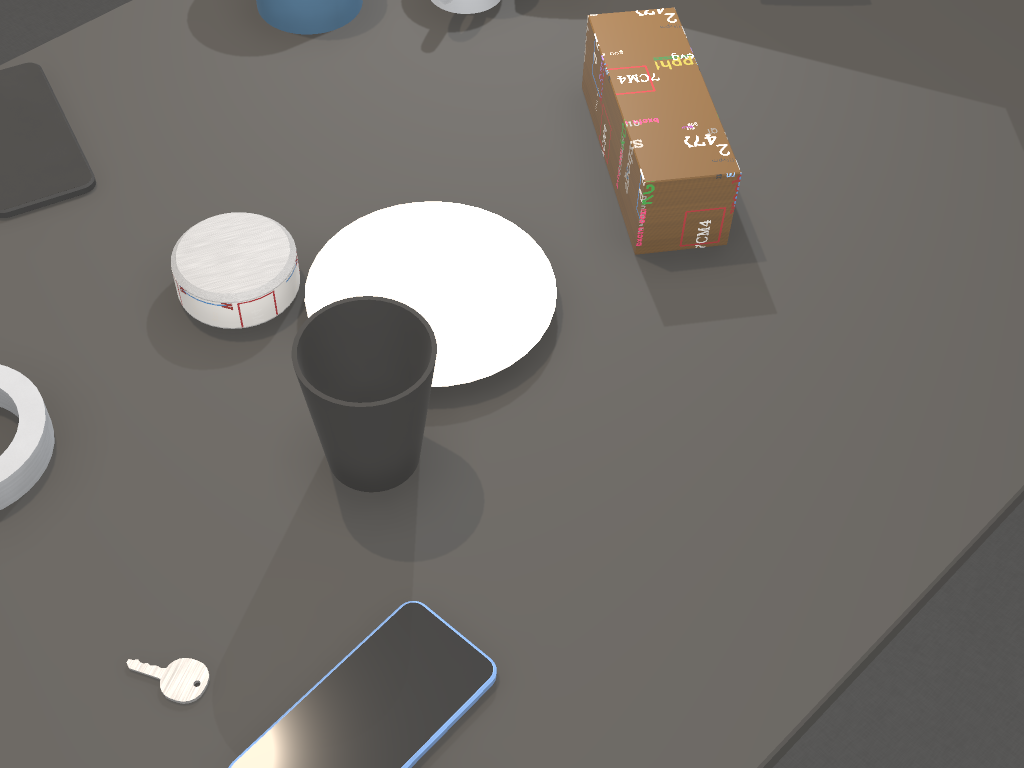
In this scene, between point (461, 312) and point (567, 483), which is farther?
point (461, 312)

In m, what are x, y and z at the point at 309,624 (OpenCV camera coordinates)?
(-0.118, 0.140, 0.799)

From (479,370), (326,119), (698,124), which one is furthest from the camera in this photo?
(326,119)

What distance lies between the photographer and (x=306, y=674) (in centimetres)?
78.0

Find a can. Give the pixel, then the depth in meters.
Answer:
(236, 270), 0.926 meters

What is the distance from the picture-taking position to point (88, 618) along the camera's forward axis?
2.619 ft

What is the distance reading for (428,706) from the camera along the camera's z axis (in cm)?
76.0

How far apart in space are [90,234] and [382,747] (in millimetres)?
457

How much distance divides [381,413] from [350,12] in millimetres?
498

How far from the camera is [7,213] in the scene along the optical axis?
1.00 m

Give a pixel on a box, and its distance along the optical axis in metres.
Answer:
(659, 131), 0.970 metres

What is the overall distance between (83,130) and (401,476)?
1.377 feet

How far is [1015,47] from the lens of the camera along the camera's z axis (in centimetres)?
115.6

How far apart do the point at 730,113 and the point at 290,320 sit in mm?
397

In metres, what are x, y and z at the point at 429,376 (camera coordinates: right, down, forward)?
(-0.047, -0.004, 0.789)

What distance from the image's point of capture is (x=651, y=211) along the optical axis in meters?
0.96

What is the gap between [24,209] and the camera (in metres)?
1.00

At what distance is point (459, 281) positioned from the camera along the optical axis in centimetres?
96.7
